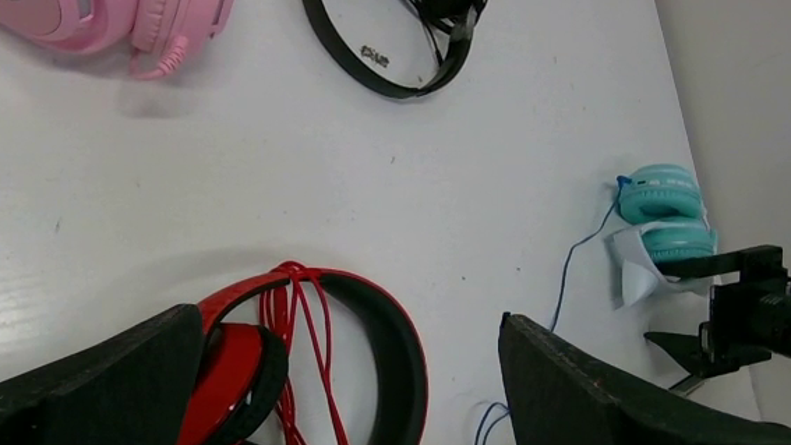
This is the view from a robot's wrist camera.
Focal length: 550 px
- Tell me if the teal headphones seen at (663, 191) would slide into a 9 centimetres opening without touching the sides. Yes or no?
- yes
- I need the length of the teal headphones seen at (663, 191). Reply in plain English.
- Around 10.9 centimetres, longest side.
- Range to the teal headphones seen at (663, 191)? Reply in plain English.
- Its depth is about 58.8 centimetres.
